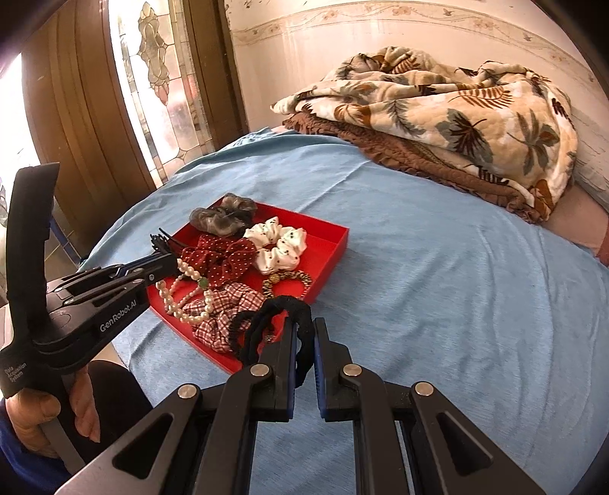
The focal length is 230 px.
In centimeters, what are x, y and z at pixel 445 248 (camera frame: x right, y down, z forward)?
(23.0, -2.3, 31.9)

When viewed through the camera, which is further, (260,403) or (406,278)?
(406,278)

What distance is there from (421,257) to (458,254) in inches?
2.81

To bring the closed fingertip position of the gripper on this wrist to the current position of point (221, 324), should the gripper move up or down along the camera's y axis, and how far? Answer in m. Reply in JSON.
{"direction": "down", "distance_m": 0.027}

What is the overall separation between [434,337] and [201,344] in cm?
26.6

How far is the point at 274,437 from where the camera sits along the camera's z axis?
0.562ft

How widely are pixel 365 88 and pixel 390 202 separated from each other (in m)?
0.372

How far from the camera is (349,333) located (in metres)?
0.245

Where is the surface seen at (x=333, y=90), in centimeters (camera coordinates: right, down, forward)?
(9.8, -51.9, 55.9)

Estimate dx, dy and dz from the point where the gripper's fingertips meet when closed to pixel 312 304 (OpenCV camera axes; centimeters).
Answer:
(1.3, 1.2, 14.6)

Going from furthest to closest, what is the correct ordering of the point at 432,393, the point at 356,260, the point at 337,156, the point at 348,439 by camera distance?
the point at 337,156, the point at 356,260, the point at 348,439, the point at 432,393

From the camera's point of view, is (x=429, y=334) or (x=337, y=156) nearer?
(x=429, y=334)

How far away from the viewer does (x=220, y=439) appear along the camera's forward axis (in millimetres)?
46

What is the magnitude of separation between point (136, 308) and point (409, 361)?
0.245m

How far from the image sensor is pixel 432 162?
46.1 centimetres

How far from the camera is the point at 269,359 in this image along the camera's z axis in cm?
8.6

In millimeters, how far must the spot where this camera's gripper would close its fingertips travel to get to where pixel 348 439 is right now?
134

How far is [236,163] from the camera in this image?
59.5cm

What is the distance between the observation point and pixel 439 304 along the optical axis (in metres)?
0.254

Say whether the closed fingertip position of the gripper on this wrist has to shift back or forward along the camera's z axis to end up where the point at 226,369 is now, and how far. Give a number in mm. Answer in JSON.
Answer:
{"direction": "forward", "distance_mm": 66}

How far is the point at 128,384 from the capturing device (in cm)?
20.0

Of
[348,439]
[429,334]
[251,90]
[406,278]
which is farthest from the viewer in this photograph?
[251,90]

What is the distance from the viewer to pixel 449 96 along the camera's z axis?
36.4 cm

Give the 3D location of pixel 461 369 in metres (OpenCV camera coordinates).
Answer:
(0.176, 0.117, 0.191)

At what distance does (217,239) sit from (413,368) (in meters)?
0.290

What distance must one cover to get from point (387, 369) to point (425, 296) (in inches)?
4.41

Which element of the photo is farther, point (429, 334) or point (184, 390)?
point (429, 334)
